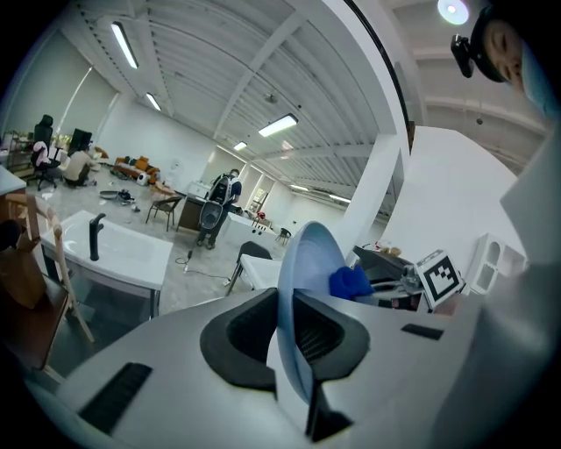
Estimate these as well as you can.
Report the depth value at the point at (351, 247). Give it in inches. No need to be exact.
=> 44 in
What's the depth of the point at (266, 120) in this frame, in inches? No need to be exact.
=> 97 in
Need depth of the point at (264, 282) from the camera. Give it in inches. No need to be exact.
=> 35 in
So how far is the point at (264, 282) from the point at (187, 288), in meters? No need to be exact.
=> 1.09 m
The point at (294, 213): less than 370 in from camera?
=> Yes
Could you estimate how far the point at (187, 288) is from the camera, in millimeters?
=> 1266 mm
